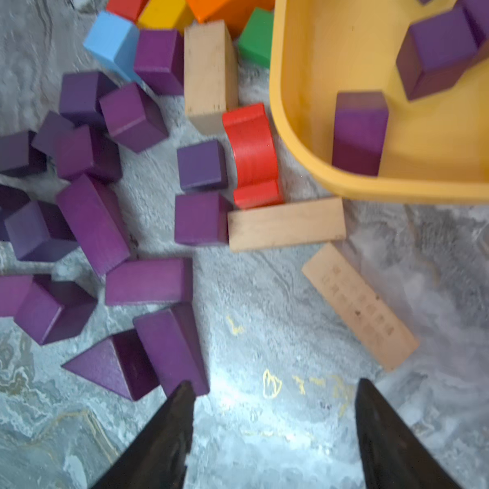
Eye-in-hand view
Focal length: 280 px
Operator: If someone blew on the long purple brick at 144,280 from the side facing the middle of the photo, which way would it drift in the image, right or left?
Robot: Left.
Operator: If the long purple brick at 144,280 swapped spots with whatever lies at the centre of the frame, would the centre item head right or left?
Robot: Left.
